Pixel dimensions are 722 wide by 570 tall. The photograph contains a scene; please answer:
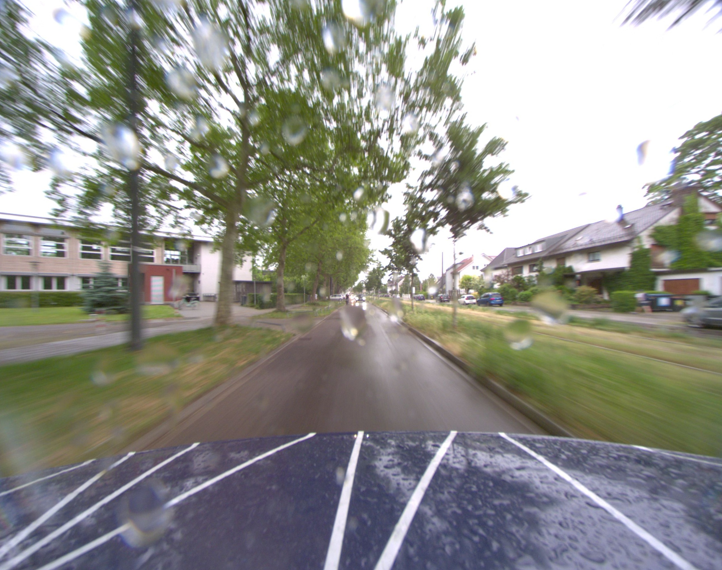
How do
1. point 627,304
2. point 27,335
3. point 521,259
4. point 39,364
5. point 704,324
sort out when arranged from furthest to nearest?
point 521,259
point 627,304
point 704,324
point 27,335
point 39,364

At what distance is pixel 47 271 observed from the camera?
2764 cm

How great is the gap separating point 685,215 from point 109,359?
130 feet

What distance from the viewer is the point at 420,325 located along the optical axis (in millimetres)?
10993

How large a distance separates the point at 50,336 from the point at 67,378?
942 cm

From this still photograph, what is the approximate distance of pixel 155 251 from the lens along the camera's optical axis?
3316cm

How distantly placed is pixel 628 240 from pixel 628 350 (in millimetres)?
24141

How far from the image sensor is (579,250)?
2994 centimetres

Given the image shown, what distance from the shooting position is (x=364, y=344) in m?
9.03

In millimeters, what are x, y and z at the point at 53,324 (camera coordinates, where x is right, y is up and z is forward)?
(-16009, -2064, 14223)

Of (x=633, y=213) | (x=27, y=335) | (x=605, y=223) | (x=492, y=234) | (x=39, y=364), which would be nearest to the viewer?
(x=39, y=364)

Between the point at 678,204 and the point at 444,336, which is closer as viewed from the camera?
the point at 444,336

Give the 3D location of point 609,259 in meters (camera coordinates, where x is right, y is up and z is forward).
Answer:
(24.56, 2.52, 27.28)

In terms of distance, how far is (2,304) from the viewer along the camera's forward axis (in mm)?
19187

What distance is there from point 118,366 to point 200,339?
2952 millimetres

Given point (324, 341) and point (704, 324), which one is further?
point (704, 324)

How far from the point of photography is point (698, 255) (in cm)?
2393

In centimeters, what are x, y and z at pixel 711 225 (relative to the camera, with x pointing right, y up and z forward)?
(3142, 527, 2479)

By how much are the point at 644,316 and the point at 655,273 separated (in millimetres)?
9625

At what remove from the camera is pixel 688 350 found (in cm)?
802

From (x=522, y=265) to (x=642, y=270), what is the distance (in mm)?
17883

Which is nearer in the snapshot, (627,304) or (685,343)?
(685,343)

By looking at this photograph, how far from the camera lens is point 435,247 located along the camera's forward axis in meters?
17.1
